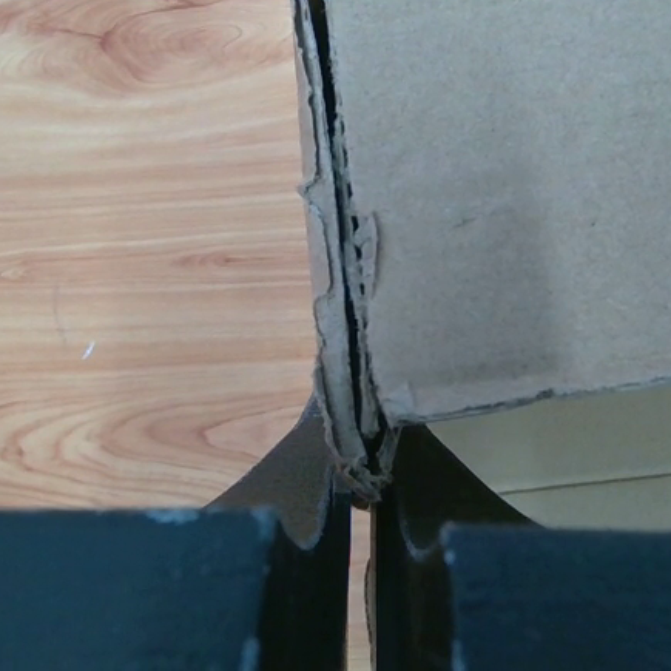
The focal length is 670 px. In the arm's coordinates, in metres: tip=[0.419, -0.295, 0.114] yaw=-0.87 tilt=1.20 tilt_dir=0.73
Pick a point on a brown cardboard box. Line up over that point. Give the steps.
Brown cardboard box: pixel (659, 134)
Spot straight below the gripper: (363, 385)
Gap right in the image ≈ 0.040 m
Gap up in the image ≈ 0.013 m
Image right, in the arm's axes = (cos(yaw), sin(yaw)) = (cos(-0.87), sin(-0.87)) = (0.645, -0.764)
Image up, in the arm's axes = (-sin(yaw), cos(yaw)) = (0.764, 0.645)
Move = gap right · image right + gap up · image up = 0.040 · (0.645, -0.764) + 0.013 · (0.764, 0.645) = (0.036, -0.022) m
New position = tip + move = (0.419, -0.295) + (0.036, -0.022) = (0.455, -0.317) m
Length of the move = √(0.036² + (-0.022)²) = 0.042 m
Lined up already (within 0.02 m)? 0.042 ≥ 0.02, so no
